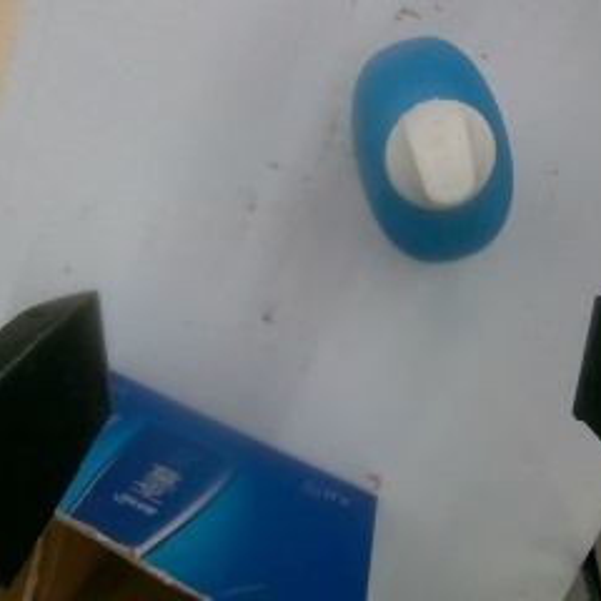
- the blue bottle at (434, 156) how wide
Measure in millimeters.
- Something like 47 mm.
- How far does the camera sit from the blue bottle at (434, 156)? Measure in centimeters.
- Approximately 15.7 cm.
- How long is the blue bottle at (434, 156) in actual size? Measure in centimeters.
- I'd say 8.1 cm.
